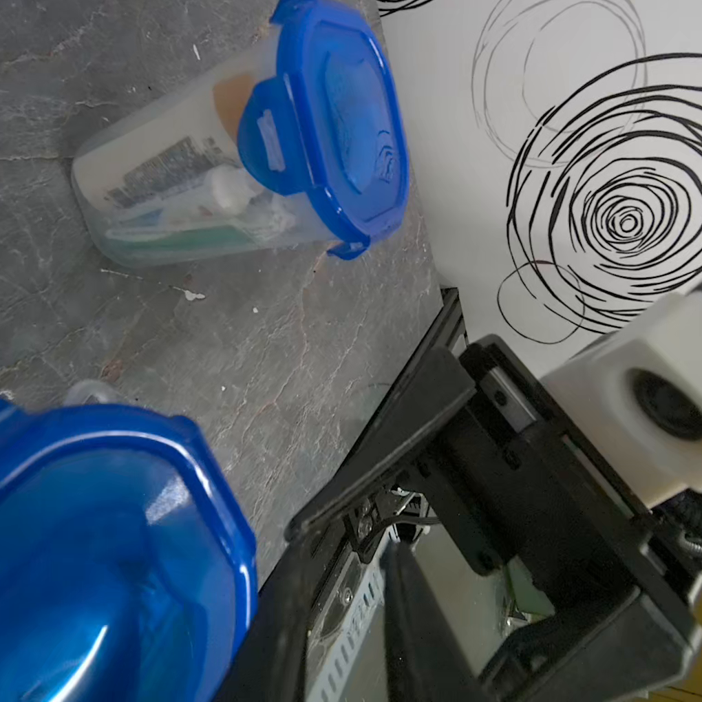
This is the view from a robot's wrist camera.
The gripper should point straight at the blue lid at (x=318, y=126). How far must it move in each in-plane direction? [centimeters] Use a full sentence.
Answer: Depth aside, aligning with the blue lid at (x=318, y=126) needs a move of 0.8 centimeters to the left and 6.6 centimeters up.
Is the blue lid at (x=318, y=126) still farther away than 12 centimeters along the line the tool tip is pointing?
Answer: Nope.
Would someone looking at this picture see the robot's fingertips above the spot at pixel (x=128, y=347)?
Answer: Nope.
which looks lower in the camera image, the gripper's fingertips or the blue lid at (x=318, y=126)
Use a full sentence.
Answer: The gripper's fingertips are lower in the camera image.
